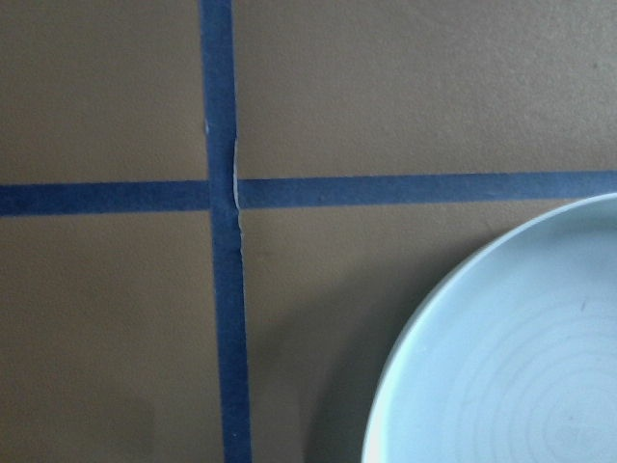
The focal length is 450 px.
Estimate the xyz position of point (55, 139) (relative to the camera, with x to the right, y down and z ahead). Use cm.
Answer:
(-8.0, -3.2, 14.3)

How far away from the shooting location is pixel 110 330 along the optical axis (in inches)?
6.03

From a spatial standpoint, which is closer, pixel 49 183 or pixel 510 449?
pixel 49 183

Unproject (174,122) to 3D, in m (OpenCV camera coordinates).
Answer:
(-0.043, -0.038, 0.147)

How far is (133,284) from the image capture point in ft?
0.50

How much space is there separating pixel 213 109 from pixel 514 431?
160 millimetres

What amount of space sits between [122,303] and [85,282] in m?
0.01

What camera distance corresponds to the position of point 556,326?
168 mm

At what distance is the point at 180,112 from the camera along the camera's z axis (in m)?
0.15

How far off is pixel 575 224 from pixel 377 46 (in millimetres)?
91

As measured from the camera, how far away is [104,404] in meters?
0.16

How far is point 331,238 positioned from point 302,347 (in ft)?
0.13

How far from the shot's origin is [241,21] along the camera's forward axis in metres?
0.14

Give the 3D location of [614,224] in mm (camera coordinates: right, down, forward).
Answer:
(107, -5, 158)

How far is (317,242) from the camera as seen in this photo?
0.16 meters

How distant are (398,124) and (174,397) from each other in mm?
123

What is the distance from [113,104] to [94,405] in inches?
3.99

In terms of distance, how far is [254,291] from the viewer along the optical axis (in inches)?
6.21

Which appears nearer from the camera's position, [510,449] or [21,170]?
[21,170]

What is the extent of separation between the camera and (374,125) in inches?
6.11
